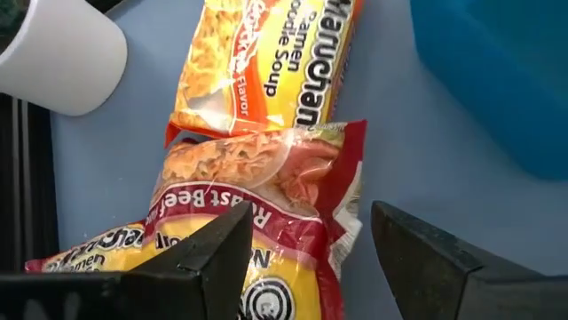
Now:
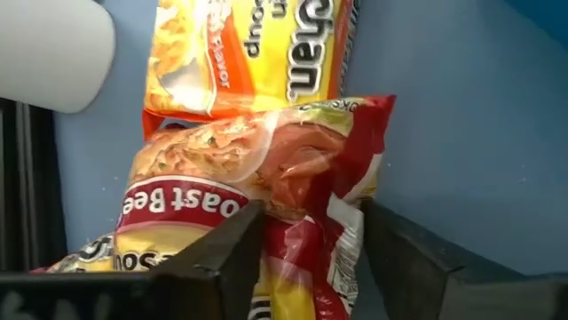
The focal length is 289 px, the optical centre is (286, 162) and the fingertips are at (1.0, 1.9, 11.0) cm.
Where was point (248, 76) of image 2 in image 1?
[264, 109]
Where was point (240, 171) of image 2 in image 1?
[264, 174]
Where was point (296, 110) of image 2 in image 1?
[305, 131]
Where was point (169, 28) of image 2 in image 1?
[199, 61]
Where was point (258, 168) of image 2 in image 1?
[278, 172]
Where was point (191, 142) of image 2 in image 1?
[227, 156]
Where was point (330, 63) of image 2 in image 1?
[327, 109]
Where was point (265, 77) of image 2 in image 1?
[278, 112]
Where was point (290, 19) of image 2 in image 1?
[301, 73]
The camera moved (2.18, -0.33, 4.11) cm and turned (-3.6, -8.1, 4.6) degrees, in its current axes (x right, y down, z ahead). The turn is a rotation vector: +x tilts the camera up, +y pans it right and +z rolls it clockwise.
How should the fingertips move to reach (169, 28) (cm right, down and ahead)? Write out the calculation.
Match in image 1: (199, 61)
Lens distortion: small
Corrected for the turn = (199, 61) rotated by (3.6, 8.1, -4.6) degrees = (232, 50)
Parallax in x = 232 − 169 = 63 px
Pixels from centre = 232 − 286 = -54 px
Depth = (focal length × move right − pixels from centre × move ahead) ÷ parallax = (289 × 2.18 − (-54) × 4.11) ÷ 63 = (630.02 − (-221.94)) ÷ 63 = 851.96 ÷ 63 = 13.5 cm
Right of the camera = (x − centre x) × depth ÷ focal length = (169 − 286) × 13.5 ÷ 289 = -5.5 cm
Down from the camera = (y − centre y) × depth ÷ focal length = (28 − 162) × 13.5 ÷ 289 = -6.3 cm
From the fingertips = (right, down, depth) − fingertips = (-5.5, -6.3, 13.5) − (1.0, 1.9, 11.0) = (-6.5, -8.2, 2.5) cm
Would closing now pinch that exact spot? no
